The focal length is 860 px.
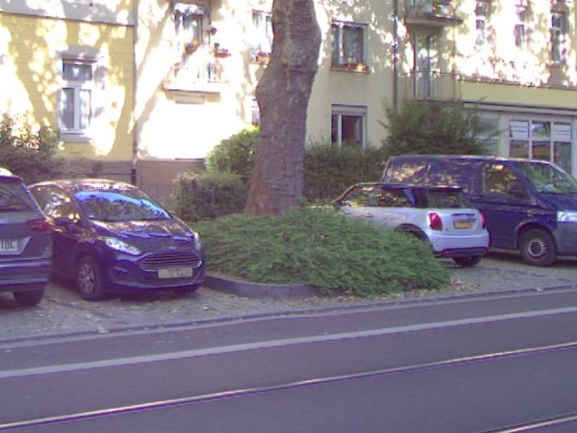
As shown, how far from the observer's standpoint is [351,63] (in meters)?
30.3

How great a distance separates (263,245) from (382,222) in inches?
93.6

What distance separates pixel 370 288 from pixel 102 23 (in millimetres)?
14308

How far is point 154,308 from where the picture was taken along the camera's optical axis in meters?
10.2

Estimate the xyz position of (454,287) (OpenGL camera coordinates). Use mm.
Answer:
(2266, -951, -13116)

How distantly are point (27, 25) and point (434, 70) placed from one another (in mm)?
16461

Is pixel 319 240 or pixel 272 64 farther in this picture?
pixel 272 64

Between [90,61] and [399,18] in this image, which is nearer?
[90,61]

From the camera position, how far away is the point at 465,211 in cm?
1603

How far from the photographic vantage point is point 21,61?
22058mm

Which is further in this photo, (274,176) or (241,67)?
(241,67)

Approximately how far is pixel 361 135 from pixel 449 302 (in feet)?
65.9

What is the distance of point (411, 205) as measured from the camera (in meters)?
15.7

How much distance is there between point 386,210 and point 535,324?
22.0 feet

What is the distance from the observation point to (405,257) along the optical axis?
1346 cm

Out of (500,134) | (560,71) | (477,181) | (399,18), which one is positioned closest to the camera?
(477,181)

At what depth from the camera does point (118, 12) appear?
2397 cm

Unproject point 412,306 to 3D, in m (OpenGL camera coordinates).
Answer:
(1.40, -1.01, -10.84)

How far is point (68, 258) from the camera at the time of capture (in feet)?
32.5

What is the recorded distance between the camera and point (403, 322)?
9422 millimetres

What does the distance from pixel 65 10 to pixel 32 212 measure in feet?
47.3

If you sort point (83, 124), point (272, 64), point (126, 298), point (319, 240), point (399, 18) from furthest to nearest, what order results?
point (399, 18)
point (83, 124)
point (272, 64)
point (319, 240)
point (126, 298)

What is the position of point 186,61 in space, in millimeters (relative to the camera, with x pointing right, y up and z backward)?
(-2969, 4354, -25220)
